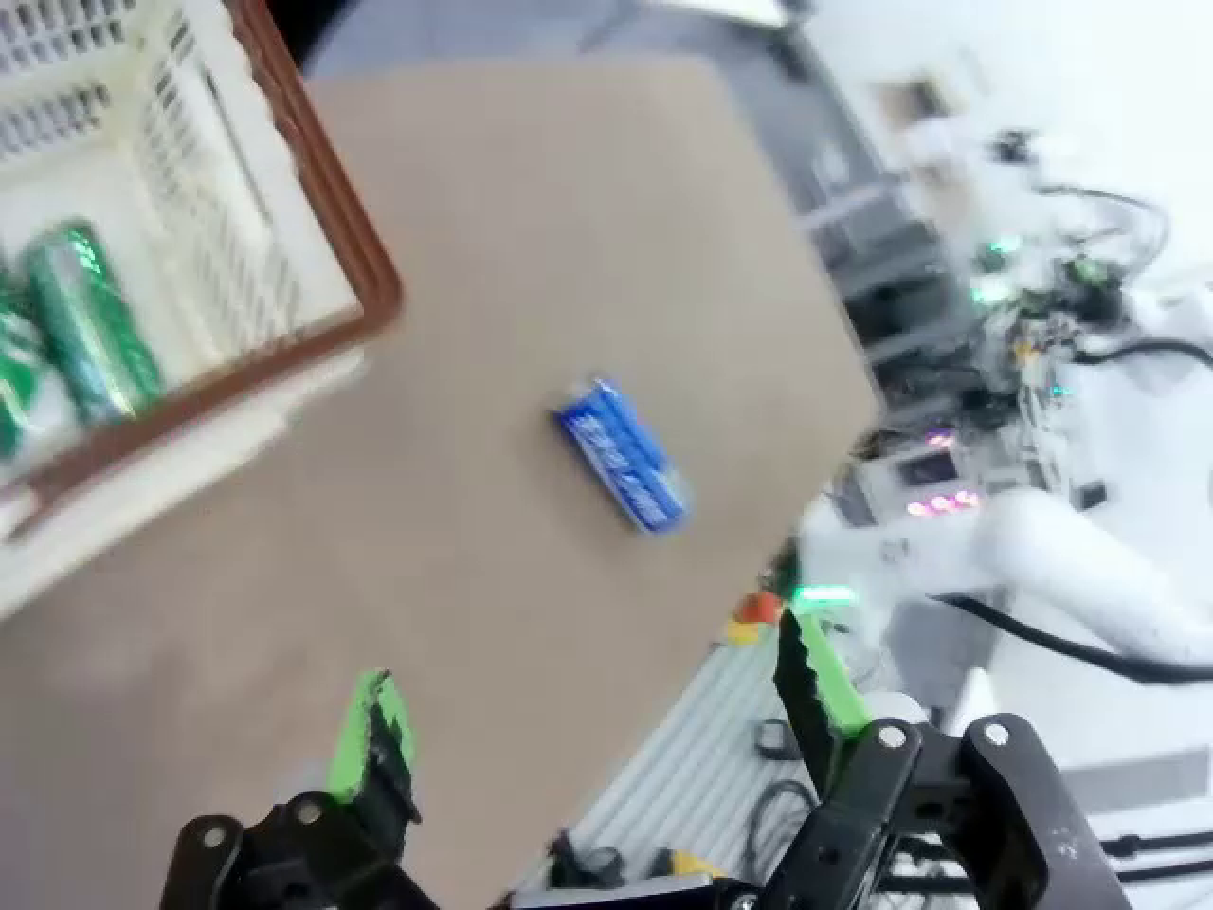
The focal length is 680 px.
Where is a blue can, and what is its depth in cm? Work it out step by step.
Position in the image: (622, 455)
Edges: (580, 396), (674, 527)
Apparent span = sqrt((674 - 580)^2 + (527 - 396)^2) = 161 px
Actual span: about 13.4 cm
Distance from the camera = focal length * actual span / apparent span = 680 * 13.4 / 161 = 56.6 cm
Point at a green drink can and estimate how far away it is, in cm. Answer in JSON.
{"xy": [88, 313], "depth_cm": 27.6}
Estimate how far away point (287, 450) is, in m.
0.384
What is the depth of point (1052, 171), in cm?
277.9
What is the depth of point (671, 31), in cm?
255.3
